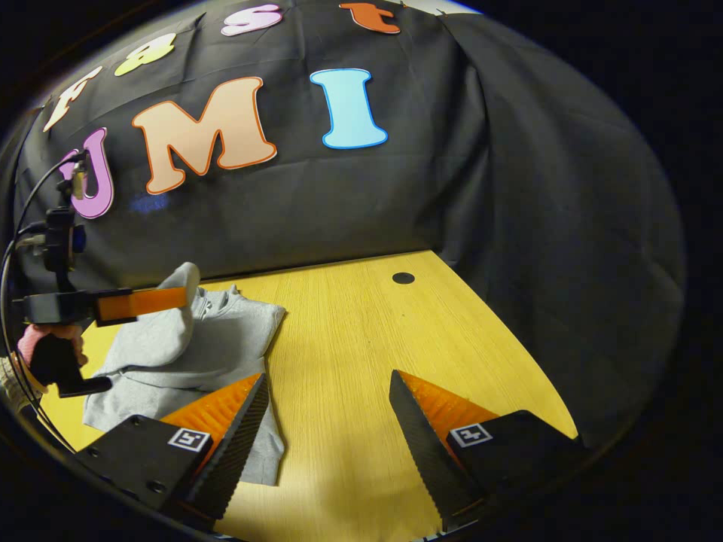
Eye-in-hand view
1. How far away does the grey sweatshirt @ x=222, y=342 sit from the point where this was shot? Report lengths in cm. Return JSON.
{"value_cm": 38.3}
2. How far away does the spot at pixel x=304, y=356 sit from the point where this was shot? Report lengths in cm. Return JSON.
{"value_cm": 37.3}
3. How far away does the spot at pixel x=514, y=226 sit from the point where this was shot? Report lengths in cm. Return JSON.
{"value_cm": 58.3}
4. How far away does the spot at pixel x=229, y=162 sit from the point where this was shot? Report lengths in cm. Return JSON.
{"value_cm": 49.7}
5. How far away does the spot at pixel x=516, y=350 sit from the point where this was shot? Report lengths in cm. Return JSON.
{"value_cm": 33.9}
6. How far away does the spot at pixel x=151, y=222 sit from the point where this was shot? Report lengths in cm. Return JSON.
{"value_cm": 49.3}
